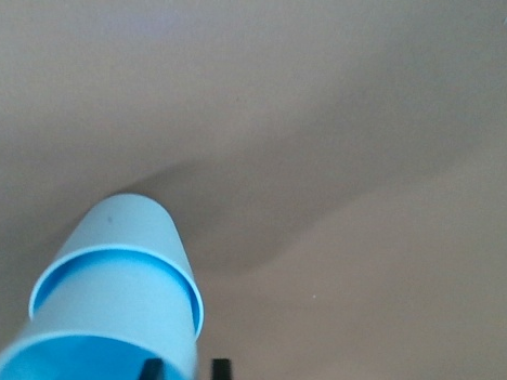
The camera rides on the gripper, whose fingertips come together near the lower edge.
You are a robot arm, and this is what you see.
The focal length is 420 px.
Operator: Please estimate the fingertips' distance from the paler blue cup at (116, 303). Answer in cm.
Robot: 4.8
